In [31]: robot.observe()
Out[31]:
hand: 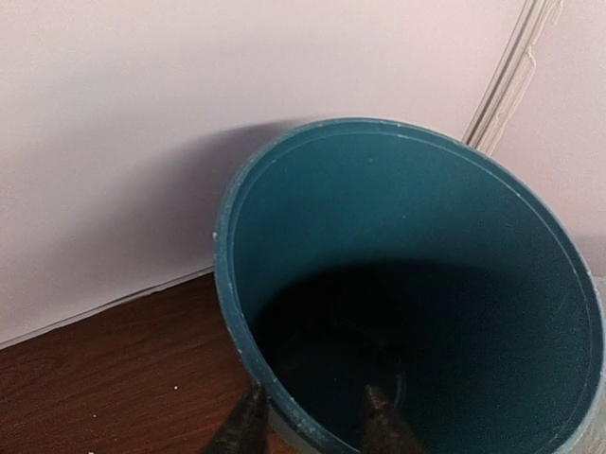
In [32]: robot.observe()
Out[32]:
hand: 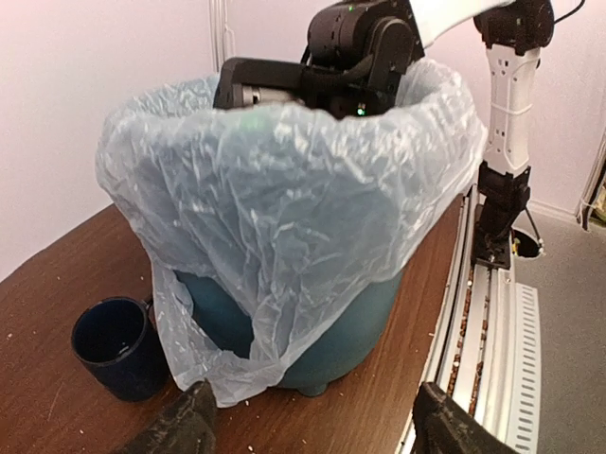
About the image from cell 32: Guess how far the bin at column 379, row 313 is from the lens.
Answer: Roughly 25.3 centimeters.
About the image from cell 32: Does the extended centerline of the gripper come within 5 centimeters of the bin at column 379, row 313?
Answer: No.
